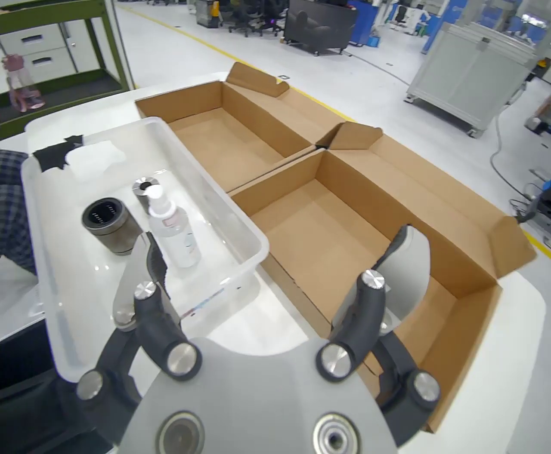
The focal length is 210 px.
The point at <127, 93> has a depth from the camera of 559 mm.
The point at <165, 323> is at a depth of 71 mm.
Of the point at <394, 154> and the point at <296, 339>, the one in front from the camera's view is the point at <296, 339>.
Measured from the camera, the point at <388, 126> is 1964 mm away.
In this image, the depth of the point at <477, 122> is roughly 2067 mm.
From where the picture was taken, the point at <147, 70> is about 2130 mm away.
